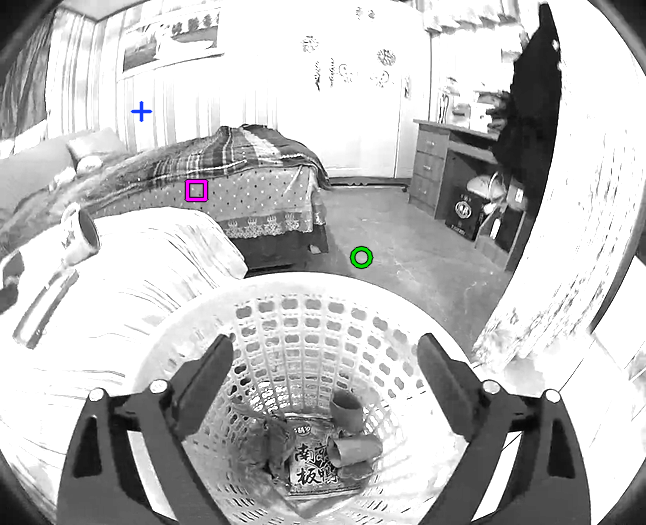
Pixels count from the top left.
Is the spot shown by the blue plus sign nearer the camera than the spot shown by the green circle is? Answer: No
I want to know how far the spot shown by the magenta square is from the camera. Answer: Approx. 76.9cm
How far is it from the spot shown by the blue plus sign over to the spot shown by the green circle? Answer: Approx. 284.3cm
